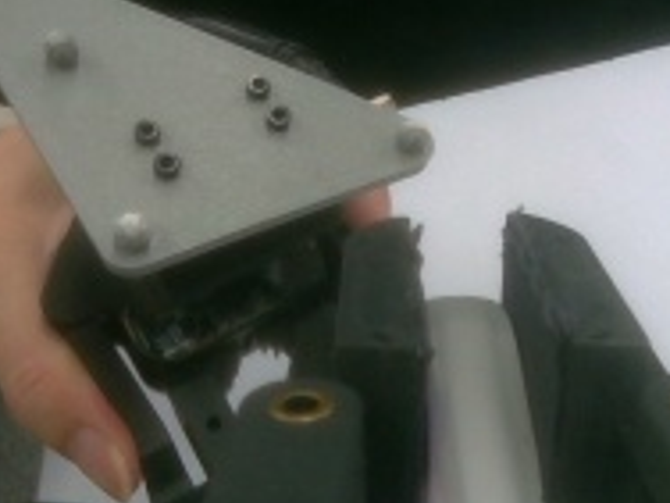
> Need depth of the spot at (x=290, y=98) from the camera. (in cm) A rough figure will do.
14 centimeters
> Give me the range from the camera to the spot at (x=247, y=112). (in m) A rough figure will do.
0.14 meters
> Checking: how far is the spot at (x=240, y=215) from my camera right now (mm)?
134 millimeters
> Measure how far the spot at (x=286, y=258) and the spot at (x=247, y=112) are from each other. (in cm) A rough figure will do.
5 centimeters
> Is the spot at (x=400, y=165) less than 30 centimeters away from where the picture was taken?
Yes
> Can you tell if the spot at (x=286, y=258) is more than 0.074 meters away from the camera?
Yes
